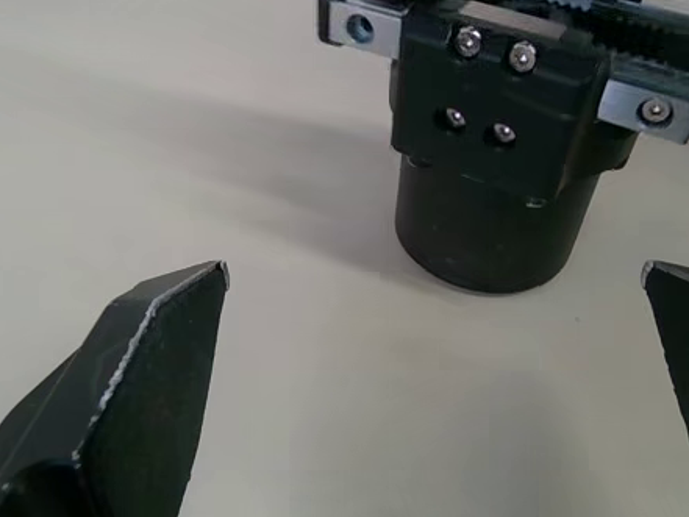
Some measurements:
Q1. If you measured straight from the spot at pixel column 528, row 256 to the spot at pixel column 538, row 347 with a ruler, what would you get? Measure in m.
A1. The distance is about 0.021m.

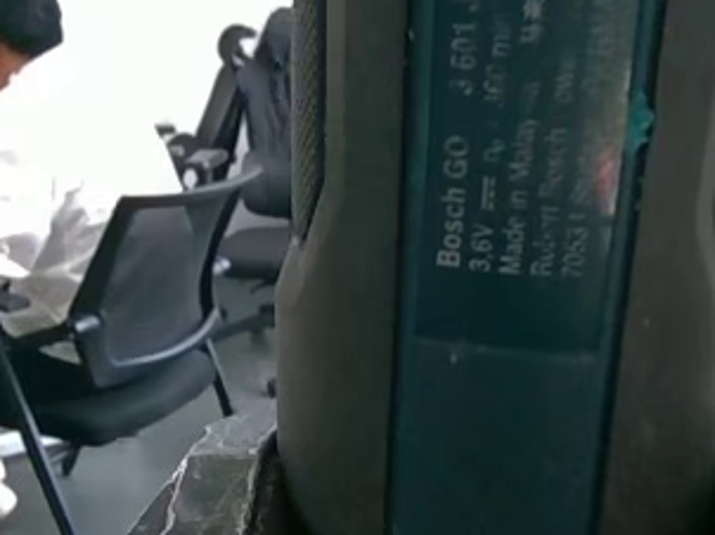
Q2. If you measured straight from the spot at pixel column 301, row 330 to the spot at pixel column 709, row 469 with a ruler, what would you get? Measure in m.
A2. The distance is about 0.034m.

